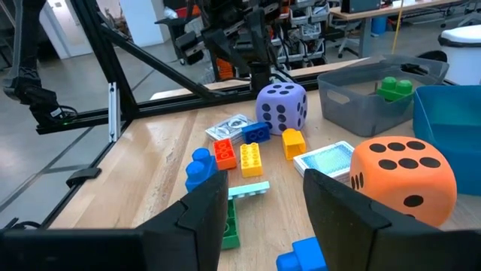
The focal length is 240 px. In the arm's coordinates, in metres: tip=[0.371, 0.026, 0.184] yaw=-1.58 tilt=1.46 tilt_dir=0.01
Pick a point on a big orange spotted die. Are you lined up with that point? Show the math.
Big orange spotted die: pixel (401, 174)
Spot straight below the gripper: below the picture
Gap right in the picture ≈ 0.127 m
Gap up in the picture ≈ 0.101 m
Picture right, in the arm's axes = (cos(yaw), sin(yaw)) = (cos(-1.58), sin(-1.58)) = (-0.009, -1.000)
Picture up, in the arm's axes = (-sin(yaw), cos(yaw)) = (1.000, -0.009)
Move = gap right × picture right + gap up × picture up = 0.127 × (-0.009, -1.000) + 0.101 × (1.000, -0.009) = (0.100, -0.128) m
New position = tip + move = (0.371, 0.026) + (0.100, -0.128) = (0.471, -0.102) m
Distance to move = √(0.100² + (-0.128)²) = 0.162 m
Lined up (within 0.02 m)? 0.162 ≥ 0.02, so no
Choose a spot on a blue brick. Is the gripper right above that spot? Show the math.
Blue brick: pixel (256, 134)
Spot straight below the gripper: below the picture
Gap right in the picture ≈ -0.009 m
Gap up in the picture ≈ 0.320 m
Picture right, in the arm's axes = (cos(yaw), sin(yaw)) = (cos(-1.58), sin(-1.58)) = (-0.009, -1.000)
Picture up, in the arm's axes = (-sin(yaw), cos(yaw)) = (1.000, -0.009)
Move = gap right × picture right + gap up × picture up = -0.009 × (-0.009, -1.000) + 0.320 × (1.000, -0.009) = (0.320, 0.006) m
New position = tip + move = (0.371, 0.026) + (0.320, 0.006) = (0.691, 0.032) m
Distance to move = √(0.320² + 0.006²) = 0.320 m
Lined up (within 0.02 m)? 0.320 ≥ 0.02, so no
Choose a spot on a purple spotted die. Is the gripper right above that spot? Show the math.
Purple spotted die: pixel (281, 102)
Spot straight below the gripper: below the picture
Gap right in the picture ≈ 0.043 m
Gap up in the picture ≈ 0.320 m
Picture right, in the arm's axes = (cos(yaw), sin(yaw)) = (cos(-1.58), sin(-1.58)) = (-0.009, -1.000)
Picture up, in the arm's axes = (-sin(yaw), cos(yaw)) = (1.000, -0.009)
Move = gap right × picture right + gap up × picture up = 0.043 × (-0.009, -1.000) + 0.320 × (1.000, -0.009) = (0.320, -0.046) m
New position = tip + move = (0.371, 0.026) + (0.320, -0.046) = (0.691, -0.020) m
Distance to move = √(0.320² + (-0.046)²) = 0.323 m
Lined up (within 0.02 m)? 0.323 ≥ 0.02, so no
